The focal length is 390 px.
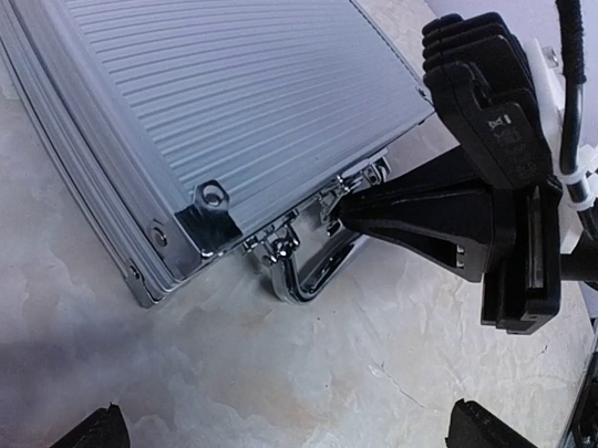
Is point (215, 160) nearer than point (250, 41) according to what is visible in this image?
Yes

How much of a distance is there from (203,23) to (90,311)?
12.0cm

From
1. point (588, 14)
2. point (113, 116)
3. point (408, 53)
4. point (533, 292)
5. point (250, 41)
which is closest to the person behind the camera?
point (113, 116)

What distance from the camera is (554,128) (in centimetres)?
8.6

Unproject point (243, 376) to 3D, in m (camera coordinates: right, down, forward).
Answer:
(-0.023, 0.065, 0.156)

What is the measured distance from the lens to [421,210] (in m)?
0.166

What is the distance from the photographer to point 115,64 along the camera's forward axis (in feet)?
0.355

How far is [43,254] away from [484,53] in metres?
0.160

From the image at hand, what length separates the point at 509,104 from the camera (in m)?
0.086

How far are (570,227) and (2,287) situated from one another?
0.681 feet

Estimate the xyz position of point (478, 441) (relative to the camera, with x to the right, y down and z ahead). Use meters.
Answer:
(0.043, 0.051, 0.076)

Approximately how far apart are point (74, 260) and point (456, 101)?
0.142 metres

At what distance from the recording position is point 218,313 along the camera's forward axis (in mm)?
162

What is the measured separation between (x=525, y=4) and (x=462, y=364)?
0.641 metres

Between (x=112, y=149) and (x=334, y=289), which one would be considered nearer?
(x=112, y=149)

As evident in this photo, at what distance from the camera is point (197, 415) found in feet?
0.452

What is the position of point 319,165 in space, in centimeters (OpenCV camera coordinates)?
(0.8, -2.2, 14.4)

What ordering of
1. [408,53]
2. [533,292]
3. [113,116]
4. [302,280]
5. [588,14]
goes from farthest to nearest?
[588,14], [408,53], [302,280], [533,292], [113,116]

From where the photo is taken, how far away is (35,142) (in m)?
0.141

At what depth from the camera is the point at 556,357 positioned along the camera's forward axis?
0.356 metres

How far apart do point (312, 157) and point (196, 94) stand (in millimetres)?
48

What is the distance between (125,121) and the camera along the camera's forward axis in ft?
0.338

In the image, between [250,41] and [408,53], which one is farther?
[408,53]
